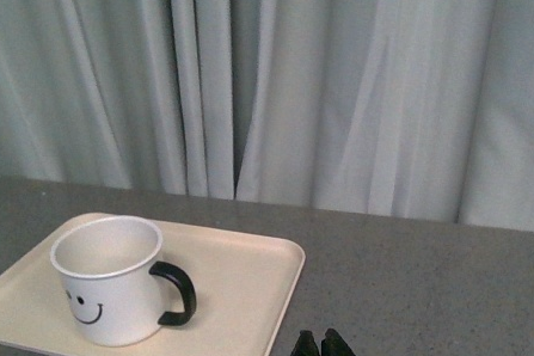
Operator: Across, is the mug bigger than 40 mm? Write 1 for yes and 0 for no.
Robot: 1
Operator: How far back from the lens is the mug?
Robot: 397 mm.
